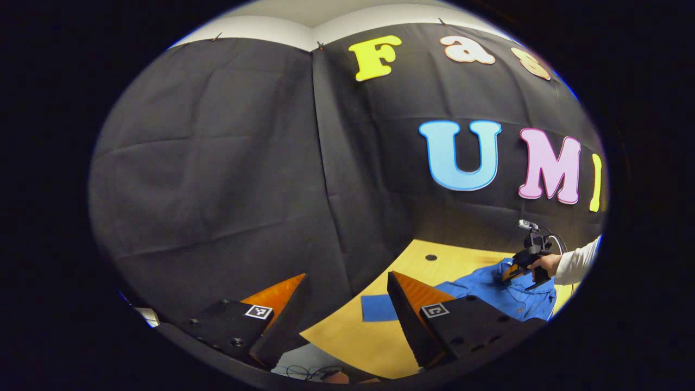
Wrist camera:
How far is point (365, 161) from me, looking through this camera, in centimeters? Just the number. 83.4
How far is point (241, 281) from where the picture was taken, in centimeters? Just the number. 51.7
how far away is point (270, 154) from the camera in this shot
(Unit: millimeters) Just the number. 601
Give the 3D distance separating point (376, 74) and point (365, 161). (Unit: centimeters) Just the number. 50.6
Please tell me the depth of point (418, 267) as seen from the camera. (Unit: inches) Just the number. 24.8
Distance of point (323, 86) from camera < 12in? No.
